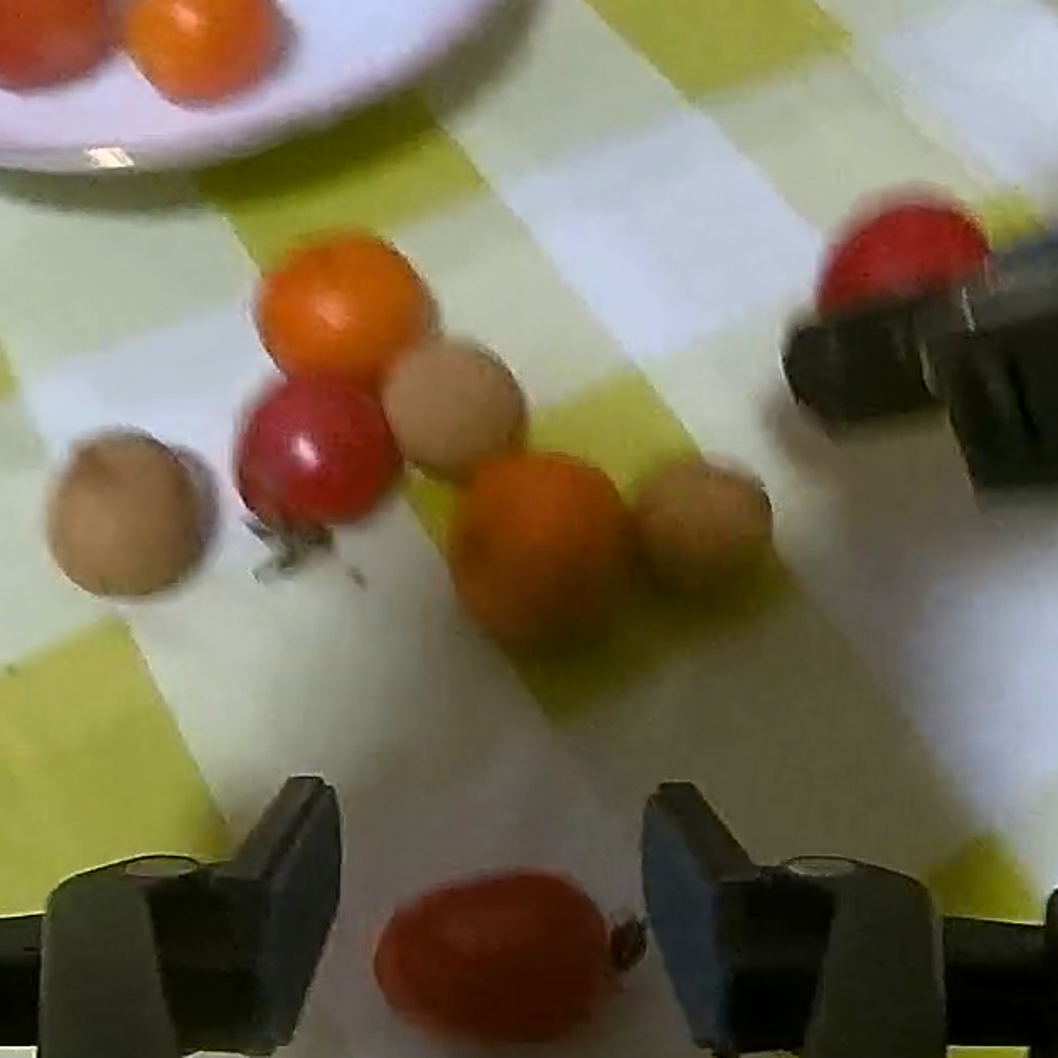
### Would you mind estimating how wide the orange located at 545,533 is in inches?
1.2 inches

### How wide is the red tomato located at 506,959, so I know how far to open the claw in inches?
1.4 inches

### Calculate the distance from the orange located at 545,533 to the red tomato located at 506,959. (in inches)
2.8 inches

